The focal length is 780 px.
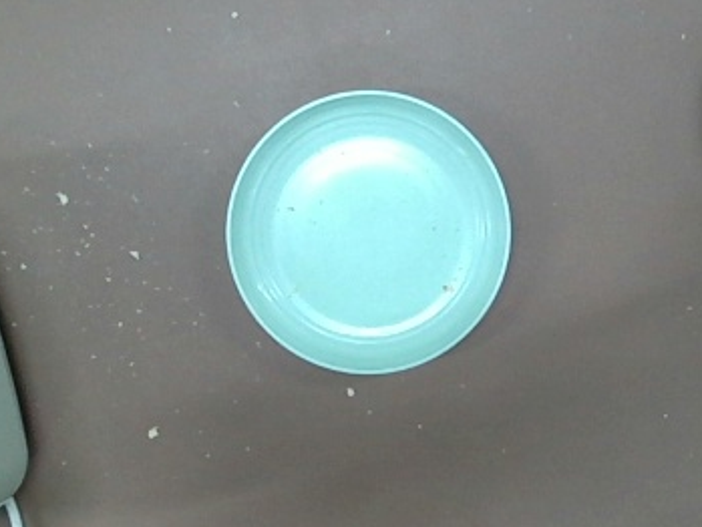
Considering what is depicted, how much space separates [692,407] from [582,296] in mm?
120

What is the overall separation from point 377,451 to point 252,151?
0.780 feet

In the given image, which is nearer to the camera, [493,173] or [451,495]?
[493,173]

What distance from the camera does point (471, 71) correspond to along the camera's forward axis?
0.550 meters

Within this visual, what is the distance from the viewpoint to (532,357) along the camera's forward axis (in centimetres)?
57.2

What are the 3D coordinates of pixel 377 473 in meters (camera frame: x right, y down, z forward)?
(0.020, 0.157, 0.583)

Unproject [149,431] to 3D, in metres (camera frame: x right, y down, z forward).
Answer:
(-0.149, 0.125, 0.581)

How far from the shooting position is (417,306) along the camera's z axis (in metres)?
0.561

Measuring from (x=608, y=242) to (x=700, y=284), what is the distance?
76 millimetres

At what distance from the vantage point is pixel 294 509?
58.7 cm

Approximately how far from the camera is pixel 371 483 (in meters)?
0.584

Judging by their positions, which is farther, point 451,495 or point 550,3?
point 451,495

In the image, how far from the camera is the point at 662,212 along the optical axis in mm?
559

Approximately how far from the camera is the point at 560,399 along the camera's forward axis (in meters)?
0.575

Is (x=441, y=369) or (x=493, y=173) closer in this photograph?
(x=493, y=173)

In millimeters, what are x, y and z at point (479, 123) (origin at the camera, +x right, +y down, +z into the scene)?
(92, -100, 554)

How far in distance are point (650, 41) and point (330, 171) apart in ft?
0.804

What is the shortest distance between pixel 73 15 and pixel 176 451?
0.323 m

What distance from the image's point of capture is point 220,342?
573 millimetres

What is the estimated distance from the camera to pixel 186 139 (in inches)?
21.93

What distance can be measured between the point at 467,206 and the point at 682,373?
0.206 m
